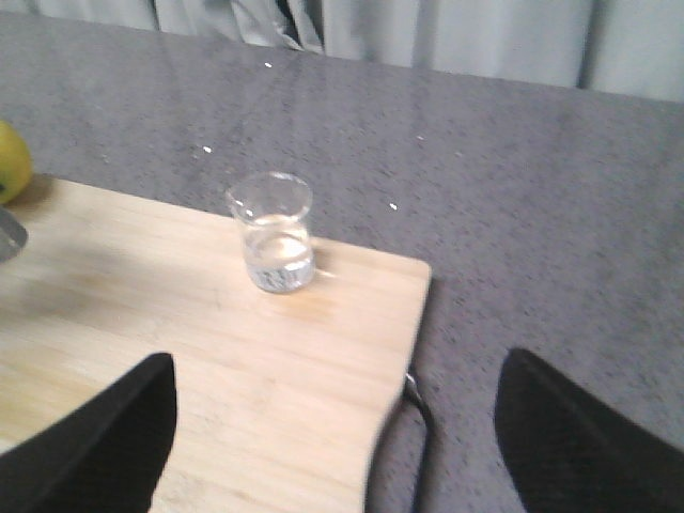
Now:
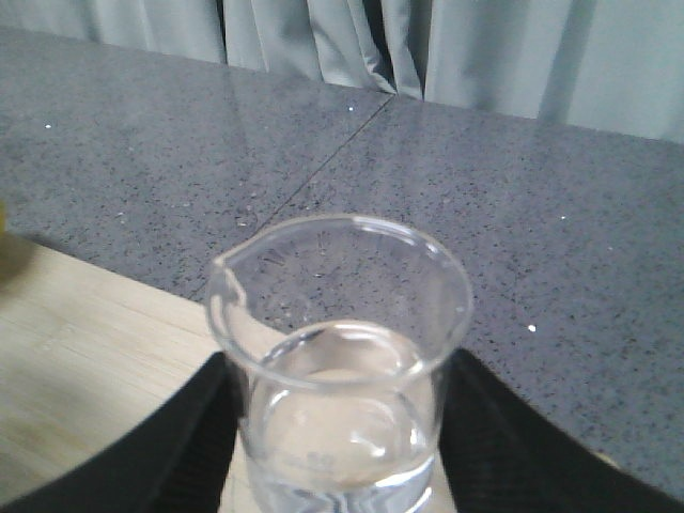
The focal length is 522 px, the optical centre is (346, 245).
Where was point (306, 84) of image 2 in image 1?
[229, 46]
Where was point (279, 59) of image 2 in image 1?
[205, 25]
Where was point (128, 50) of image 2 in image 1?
[69, 21]
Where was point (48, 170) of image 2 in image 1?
[34, 128]
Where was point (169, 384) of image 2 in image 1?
[168, 248]
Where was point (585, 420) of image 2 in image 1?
[418, 251]
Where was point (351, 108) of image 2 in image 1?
[268, 64]
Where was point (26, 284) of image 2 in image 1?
[55, 203]
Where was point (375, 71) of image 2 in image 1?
[284, 33]
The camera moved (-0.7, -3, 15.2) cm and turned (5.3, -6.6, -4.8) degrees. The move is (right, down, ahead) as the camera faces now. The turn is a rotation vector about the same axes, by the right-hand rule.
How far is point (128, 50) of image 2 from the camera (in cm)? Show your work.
Match in image 1: (69, 21)
Lens distortion: small
With the camera's turn undone = (69, 21) rotated by (-5.3, 6.6, 4.8) degrees = (166, 68)
Parallax in x = 166 − 128 = 38 px
Pixels from centre = 166 − 346 = -180 px
Depth = (focal length × move right − pixels from centre × move ahead) / parallax = (522 × (-0.7) − (-180) × 15.2) / 38 = (-365.4 − (-2736)) / 38 = 2370.6 / 38 = 62.4 cm
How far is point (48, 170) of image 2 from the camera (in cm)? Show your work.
Match in image 1: (34, 128)
Lens distortion: small
With the camera's turn undone = (34, 128) rotated by (-5.3, 6.6, 4.8) degrees = (123, 162)
Parallax in x = 123 − 48 = 75 px
Pixels from centre = 123 − 346 = -223 px
Depth = (focal length × move right − pixels from centre × move ahead) / parallax = (522 × (-0.7) − (-223) × 15.2) / 75 = (-365.4 − (-3389.6)) / 75 = 3024.2 / 75 = 40.3 cm
